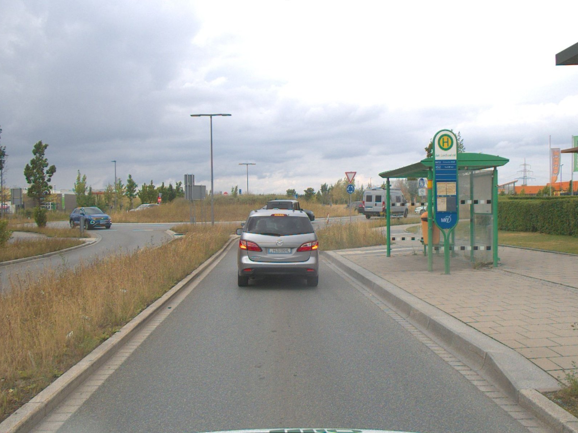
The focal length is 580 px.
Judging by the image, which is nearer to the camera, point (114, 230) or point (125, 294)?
point (125, 294)

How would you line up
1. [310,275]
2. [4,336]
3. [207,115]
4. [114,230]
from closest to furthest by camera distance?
[4,336]
[310,275]
[207,115]
[114,230]

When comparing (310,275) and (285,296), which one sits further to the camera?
(310,275)

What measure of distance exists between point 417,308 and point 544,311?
1709 millimetres

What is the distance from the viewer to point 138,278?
10.7 metres

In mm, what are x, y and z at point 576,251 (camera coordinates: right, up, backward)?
(7598, -880, -15495)

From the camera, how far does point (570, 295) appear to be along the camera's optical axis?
8905 mm

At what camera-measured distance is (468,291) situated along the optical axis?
9794mm

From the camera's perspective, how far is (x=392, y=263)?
15.2 m

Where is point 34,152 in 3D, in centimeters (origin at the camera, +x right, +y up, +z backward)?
(-1781, 430, -4059)

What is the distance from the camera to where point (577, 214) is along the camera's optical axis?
2175cm

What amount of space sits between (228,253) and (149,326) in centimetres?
1480

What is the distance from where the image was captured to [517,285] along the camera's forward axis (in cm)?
1023

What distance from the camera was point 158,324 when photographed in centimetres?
814

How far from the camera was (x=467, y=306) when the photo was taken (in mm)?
8495

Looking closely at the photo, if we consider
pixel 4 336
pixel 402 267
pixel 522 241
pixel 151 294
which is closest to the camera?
pixel 4 336

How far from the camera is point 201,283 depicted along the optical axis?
1295cm

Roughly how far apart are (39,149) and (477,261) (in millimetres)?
35542

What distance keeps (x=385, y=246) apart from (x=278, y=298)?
1144 centimetres

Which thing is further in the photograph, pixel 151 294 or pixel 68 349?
pixel 151 294

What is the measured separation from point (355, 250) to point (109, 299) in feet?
42.9

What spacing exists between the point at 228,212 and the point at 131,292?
4175 centimetres

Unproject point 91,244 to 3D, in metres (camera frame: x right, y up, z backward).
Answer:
(-10.32, -1.39, -30.46)
